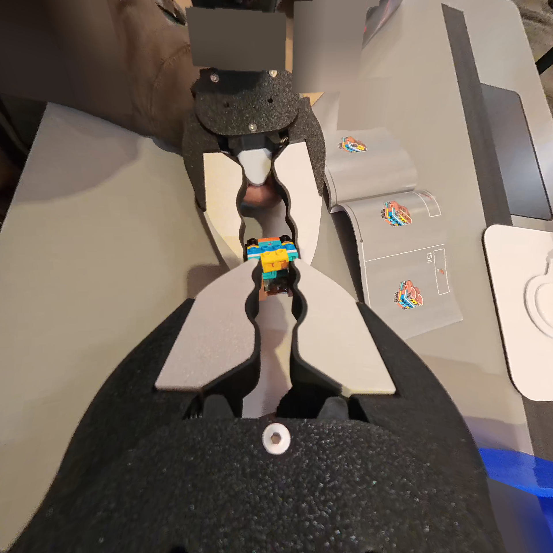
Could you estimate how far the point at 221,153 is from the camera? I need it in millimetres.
Roughly 161 mm.
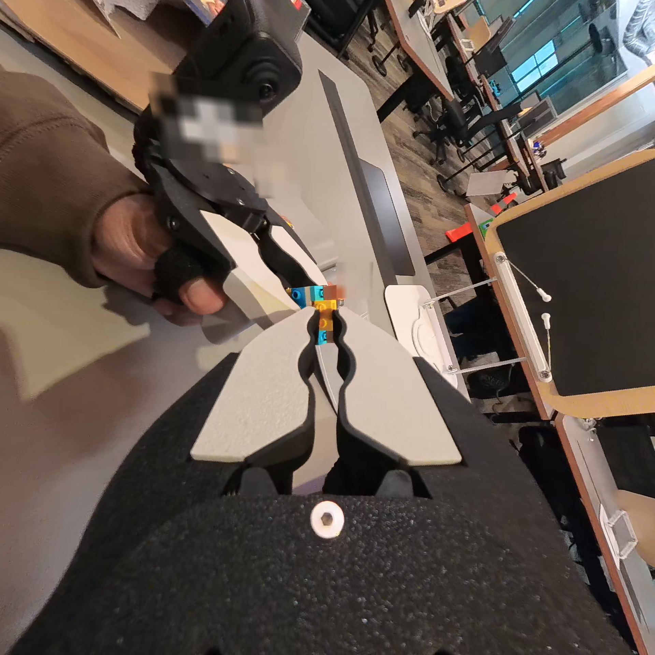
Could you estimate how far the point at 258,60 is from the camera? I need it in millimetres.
Roughly 138 mm.
